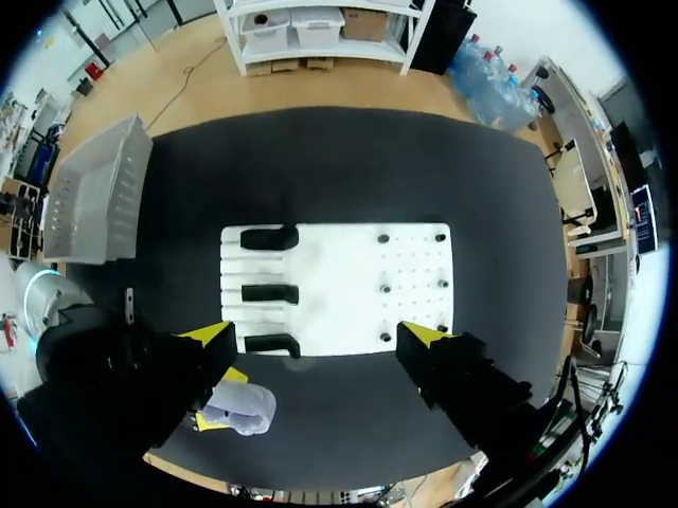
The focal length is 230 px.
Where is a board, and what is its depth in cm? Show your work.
Location: (339, 266)
Endpoints: (336, 224), (336, 355)
Apparent size = 355 - 224 = 131 px
Physical size ≈ 15.7 cm
Distance from the camera = focal length * physical size / apparent size = 230 * 15.7 / 131 = 27.6 cm
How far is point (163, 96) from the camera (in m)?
1.156
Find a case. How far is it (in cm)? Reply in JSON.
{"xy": [242, 406], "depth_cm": 9.1}
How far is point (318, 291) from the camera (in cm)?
25.5
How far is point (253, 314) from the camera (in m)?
0.250
